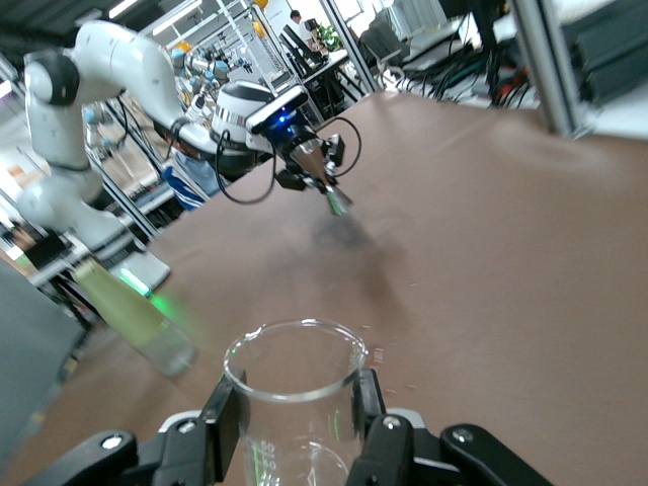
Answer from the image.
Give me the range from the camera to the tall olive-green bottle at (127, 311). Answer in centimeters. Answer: The camera is separated from the tall olive-green bottle at (127, 311) by 62.1 centimeters.
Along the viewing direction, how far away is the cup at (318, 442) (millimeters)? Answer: The depth of the cup at (318, 442) is 134 millimeters.
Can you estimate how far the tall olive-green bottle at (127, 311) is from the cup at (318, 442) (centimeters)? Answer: The straight-line distance between the cup at (318, 442) and the tall olive-green bottle at (127, 311) is 58.0 centimeters.
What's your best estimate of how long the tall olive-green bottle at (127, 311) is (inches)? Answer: From one end to the other, the tall olive-green bottle at (127, 311) is roughly 9.4 inches.
